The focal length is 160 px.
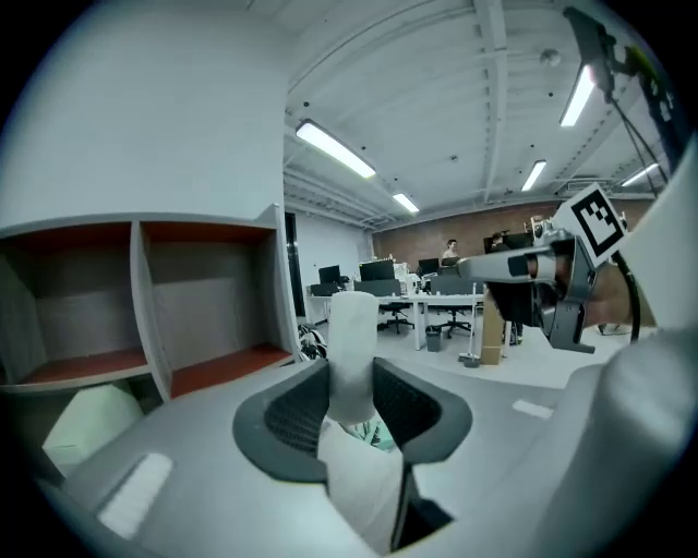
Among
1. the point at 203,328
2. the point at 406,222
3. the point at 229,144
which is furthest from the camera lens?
the point at 406,222

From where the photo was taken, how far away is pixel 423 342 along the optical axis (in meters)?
2.288

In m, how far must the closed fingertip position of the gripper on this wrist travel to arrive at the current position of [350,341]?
0.015

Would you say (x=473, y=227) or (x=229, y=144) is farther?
(x=473, y=227)

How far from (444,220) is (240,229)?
5.401 meters

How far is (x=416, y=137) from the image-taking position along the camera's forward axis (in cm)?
176.9

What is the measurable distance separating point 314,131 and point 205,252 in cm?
152.8

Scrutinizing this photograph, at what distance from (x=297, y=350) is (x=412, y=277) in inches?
90.39

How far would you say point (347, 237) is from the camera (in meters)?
4.940

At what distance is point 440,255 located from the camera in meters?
4.591

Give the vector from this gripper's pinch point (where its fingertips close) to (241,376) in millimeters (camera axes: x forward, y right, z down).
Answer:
(124, -198, 123)

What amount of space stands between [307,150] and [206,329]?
249.9cm

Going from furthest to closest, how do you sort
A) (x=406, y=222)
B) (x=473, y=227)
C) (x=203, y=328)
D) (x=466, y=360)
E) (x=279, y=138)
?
(x=406, y=222)
(x=473, y=227)
(x=466, y=360)
(x=279, y=138)
(x=203, y=328)

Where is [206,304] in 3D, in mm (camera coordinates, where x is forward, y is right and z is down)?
(291, -311, 60)

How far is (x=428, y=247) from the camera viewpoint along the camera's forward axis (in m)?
4.770

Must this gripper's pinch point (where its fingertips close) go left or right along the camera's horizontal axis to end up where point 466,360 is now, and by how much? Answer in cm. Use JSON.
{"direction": "right", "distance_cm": 130.7}

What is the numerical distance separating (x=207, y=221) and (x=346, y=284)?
2.905 metres

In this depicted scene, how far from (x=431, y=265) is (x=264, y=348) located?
4676 mm

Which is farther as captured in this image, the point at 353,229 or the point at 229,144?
the point at 353,229

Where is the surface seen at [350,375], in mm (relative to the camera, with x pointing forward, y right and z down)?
(100, 1, 66)

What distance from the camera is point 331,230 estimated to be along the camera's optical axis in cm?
444.8

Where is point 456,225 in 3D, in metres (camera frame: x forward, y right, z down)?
(4.216, 3.169, -1.538)

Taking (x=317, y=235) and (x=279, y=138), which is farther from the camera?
(x=317, y=235)

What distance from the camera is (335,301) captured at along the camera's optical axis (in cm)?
11.4

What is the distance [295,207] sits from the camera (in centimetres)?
335.2

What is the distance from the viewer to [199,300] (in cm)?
27.9

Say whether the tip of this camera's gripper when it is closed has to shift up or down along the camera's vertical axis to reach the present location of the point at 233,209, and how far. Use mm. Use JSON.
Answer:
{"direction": "up", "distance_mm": 226}
